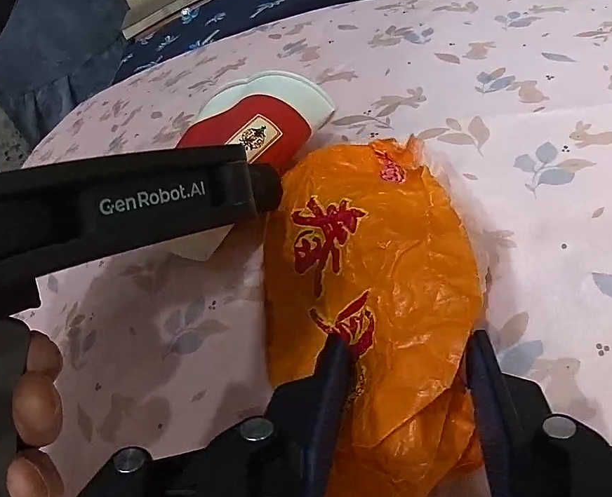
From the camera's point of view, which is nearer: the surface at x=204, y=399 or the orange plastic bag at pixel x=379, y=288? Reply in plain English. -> Pretty sure it's the orange plastic bag at pixel x=379, y=288.
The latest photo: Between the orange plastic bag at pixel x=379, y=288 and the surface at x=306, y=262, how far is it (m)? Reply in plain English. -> Estimated: 0.032 meters.
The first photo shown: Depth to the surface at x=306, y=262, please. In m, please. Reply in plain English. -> Its depth is about 0.142 meters.
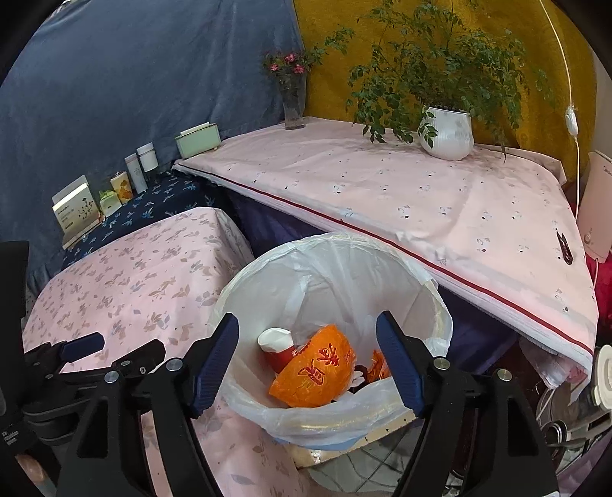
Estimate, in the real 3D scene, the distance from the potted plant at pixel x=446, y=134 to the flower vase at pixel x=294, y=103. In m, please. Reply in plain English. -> Close to 0.787 meters.
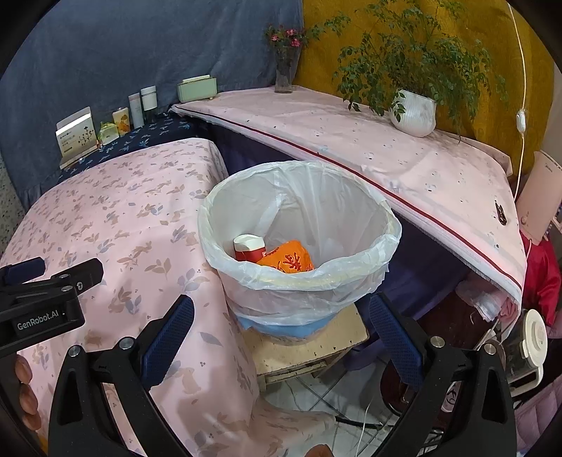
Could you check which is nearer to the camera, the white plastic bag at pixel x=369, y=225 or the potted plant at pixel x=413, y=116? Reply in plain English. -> The white plastic bag is nearer.
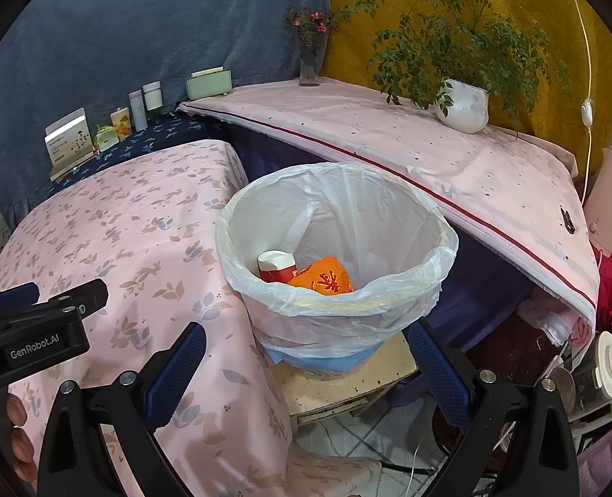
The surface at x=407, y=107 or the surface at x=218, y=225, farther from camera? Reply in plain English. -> Probably the surface at x=407, y=107.
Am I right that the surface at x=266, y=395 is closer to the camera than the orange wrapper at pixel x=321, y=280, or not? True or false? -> true
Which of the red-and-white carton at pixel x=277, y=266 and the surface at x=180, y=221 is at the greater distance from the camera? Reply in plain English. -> The red-and-white carton at pixel x=277, y=266, by depth.
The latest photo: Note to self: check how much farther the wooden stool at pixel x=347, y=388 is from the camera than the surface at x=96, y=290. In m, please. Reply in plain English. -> Close to 0.245 meters.
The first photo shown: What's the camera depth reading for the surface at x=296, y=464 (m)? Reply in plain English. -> Its depth is about 0.075 meters.
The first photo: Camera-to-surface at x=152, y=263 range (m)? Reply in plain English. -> Looks like 0.211 meters.
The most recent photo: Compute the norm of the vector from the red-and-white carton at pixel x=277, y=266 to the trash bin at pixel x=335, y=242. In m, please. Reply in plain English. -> Around 0.132 meters.
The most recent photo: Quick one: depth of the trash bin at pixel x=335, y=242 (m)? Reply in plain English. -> Depth: 0.425 meters.
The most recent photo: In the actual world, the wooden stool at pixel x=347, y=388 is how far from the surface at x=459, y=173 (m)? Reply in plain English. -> My estimate is 0.377 meters.
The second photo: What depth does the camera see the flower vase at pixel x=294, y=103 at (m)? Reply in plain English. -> Close to 0.968 meters.
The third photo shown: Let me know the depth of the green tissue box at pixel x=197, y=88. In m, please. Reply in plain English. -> Roughly 0.784 meters from the viewpoint.
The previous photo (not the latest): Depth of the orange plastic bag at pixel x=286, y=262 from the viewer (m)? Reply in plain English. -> It's roughly 0.348 meters from the lens.
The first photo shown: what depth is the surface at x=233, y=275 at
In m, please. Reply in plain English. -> That's 0.184 meters.
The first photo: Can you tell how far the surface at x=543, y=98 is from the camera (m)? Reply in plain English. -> That's 0.183 meters.
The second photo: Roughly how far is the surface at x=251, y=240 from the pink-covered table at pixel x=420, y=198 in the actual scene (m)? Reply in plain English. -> About 0.712 meters.
